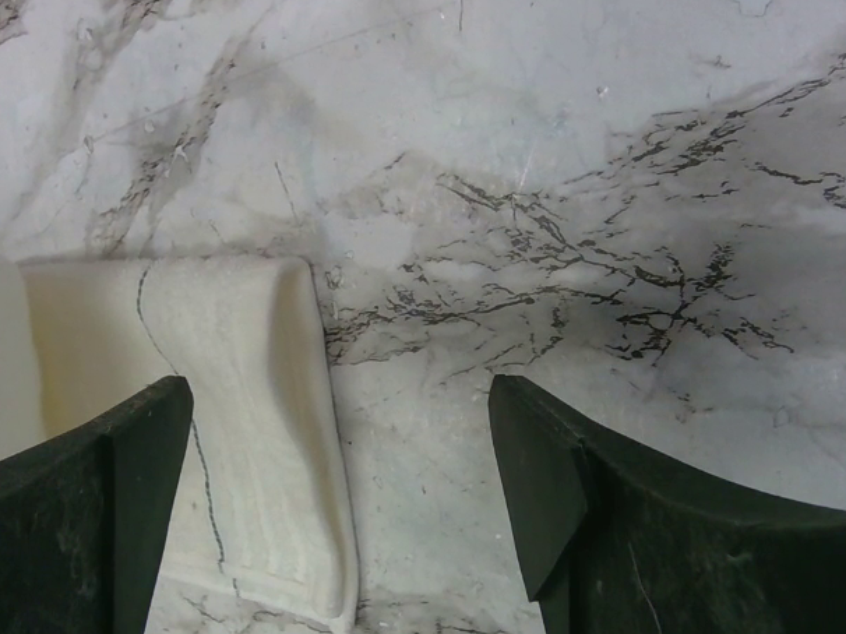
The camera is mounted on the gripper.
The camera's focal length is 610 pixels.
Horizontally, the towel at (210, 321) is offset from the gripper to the left.
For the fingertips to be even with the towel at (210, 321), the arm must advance 4.7 cm.
